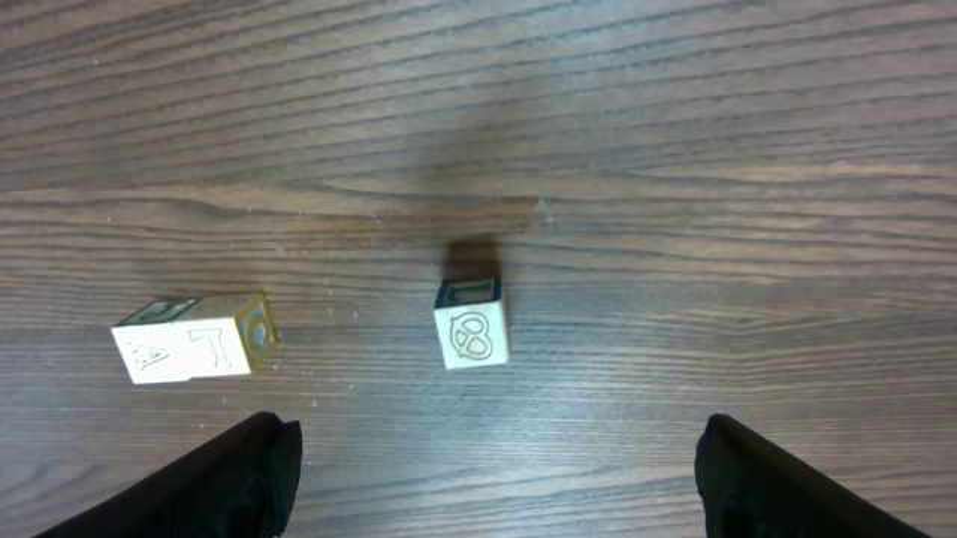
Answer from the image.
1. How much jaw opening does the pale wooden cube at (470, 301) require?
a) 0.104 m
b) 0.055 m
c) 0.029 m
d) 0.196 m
c) 0.029 m
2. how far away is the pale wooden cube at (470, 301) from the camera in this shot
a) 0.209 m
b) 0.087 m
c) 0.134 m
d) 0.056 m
a) 0.209 m
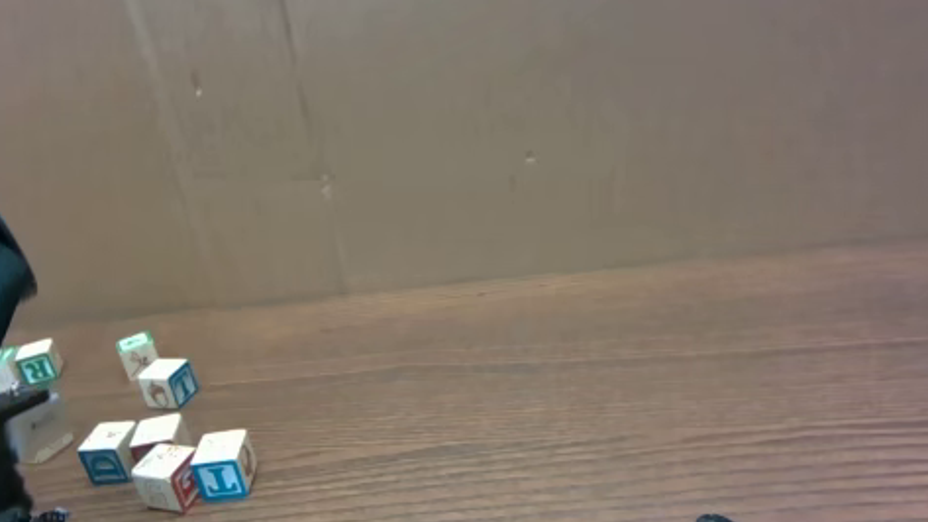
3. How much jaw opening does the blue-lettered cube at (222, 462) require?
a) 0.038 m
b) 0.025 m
a) 0.038 m
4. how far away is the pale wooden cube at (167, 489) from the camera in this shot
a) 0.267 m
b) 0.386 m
b) 0.386 m
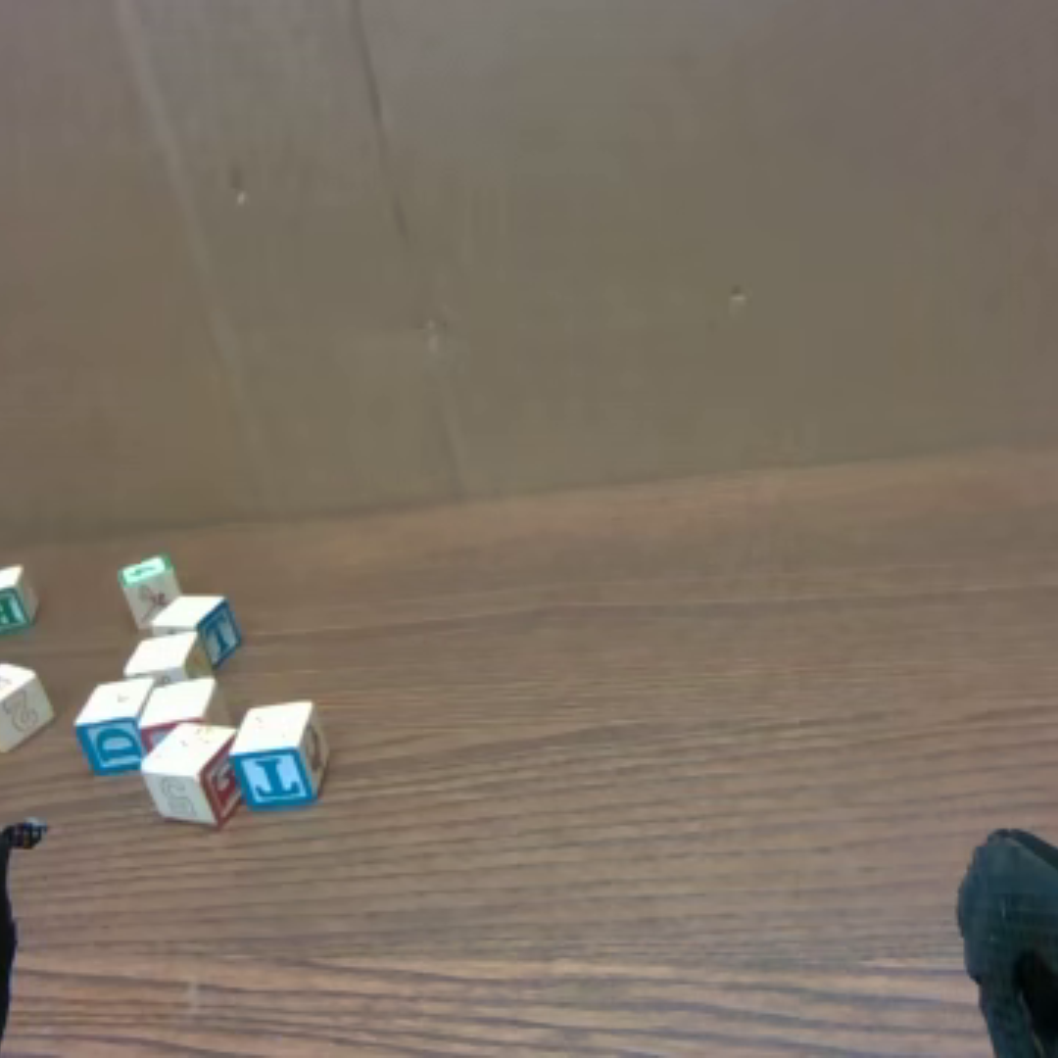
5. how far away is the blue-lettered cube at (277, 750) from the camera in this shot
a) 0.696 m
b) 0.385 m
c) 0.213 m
b) 0.385 m
